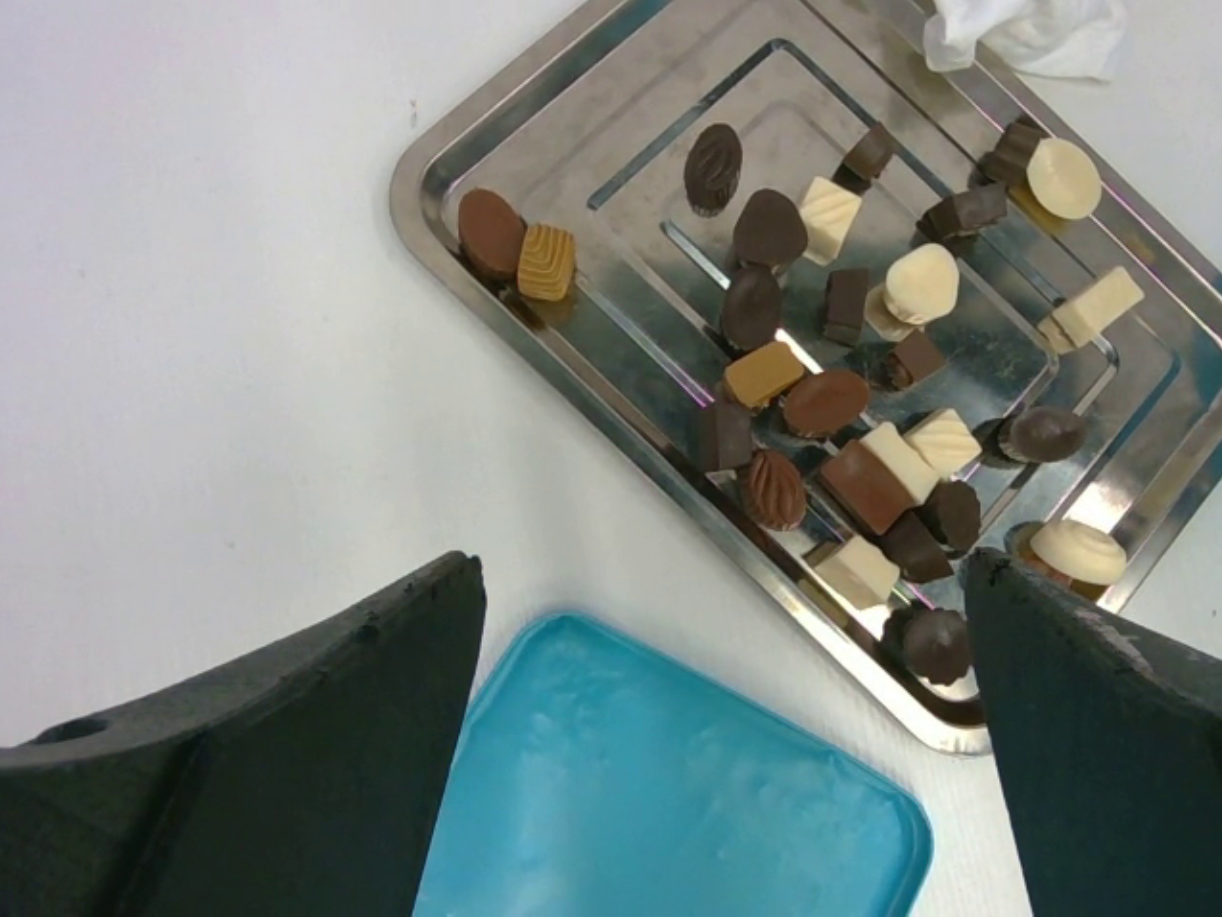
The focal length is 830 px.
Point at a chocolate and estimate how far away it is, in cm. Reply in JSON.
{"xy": [825, 399], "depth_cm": 33.9}
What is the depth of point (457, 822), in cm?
30.6
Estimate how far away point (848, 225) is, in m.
0.372
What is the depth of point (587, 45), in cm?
36.2
